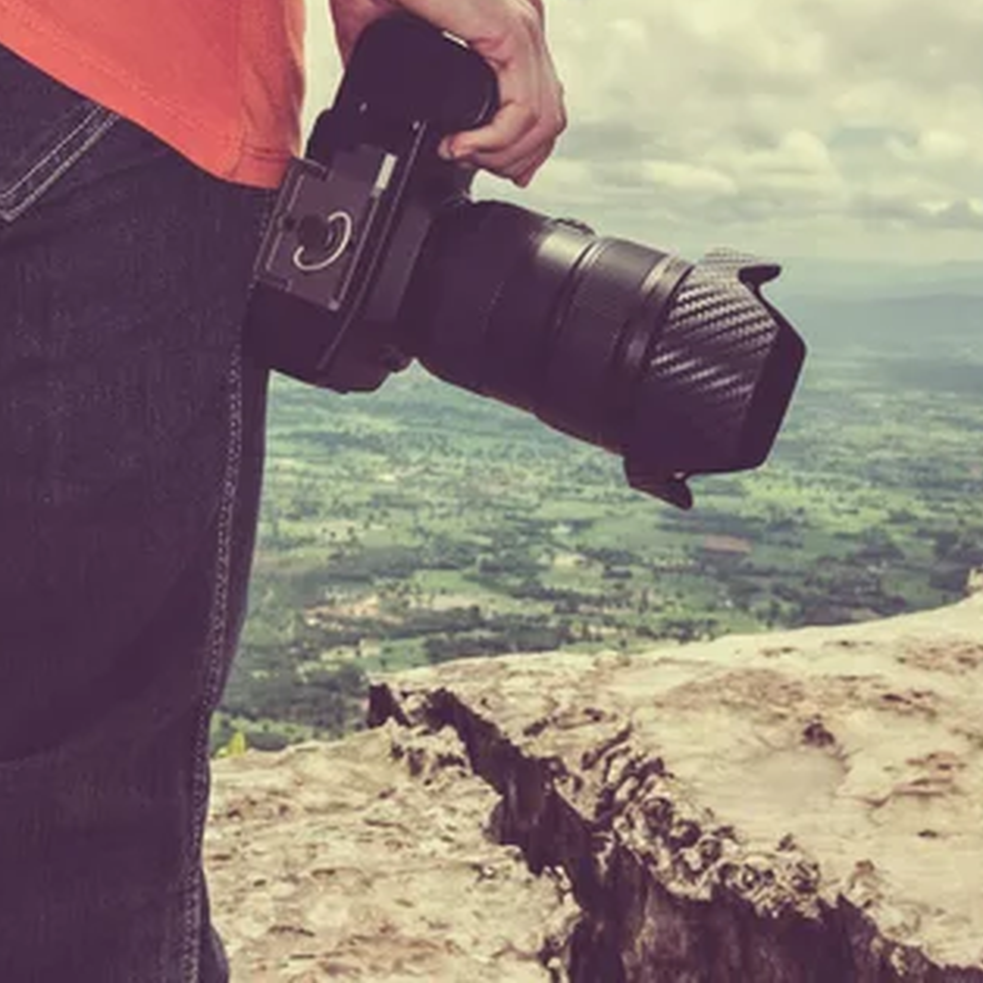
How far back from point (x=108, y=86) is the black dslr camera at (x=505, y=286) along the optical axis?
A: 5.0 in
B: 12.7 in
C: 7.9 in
A

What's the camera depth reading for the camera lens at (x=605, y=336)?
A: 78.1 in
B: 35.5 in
B

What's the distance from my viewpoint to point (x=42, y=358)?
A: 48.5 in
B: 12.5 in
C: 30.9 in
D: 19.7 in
C

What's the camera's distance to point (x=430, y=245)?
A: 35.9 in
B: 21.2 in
A

